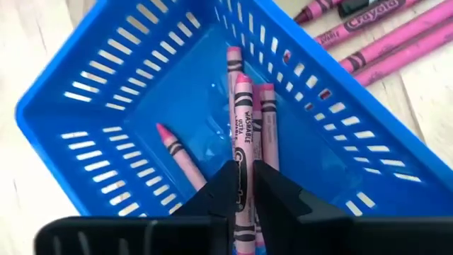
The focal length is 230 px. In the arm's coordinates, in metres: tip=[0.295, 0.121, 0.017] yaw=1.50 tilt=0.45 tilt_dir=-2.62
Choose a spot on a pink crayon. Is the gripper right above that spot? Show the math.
Pink crayon: at (243, 121)
Spot straight below the gripper: (255, 161)
Error right in the image ≈ -0.002 m
Error up in the image ≈ 0.022 m
Image right, in the arm's axes = (cos(yaw), sin(yaw)) = (cos(1.50), sin(1.50)) = (0.071, 0.997)
Image up, in the arm's axes = (-sin(yaw), cos(yaw)) = (-0.997, 0.071)
Move = error right × image right + error up × image up = -0.002 × (0.071, 0.997) + 0.022 × (-0.997, 0.071) = (-0.022, 0.000) m
Goal = tip + move = (0.295, 0.121) + (-0.022, 0.000) = (0.273, 0.121) m
Length of the move = √((-0.022)² + 0.000²) = 0.022 m
Lined up (within 0.02 m)? 0.022 ≥ 0.02, so no
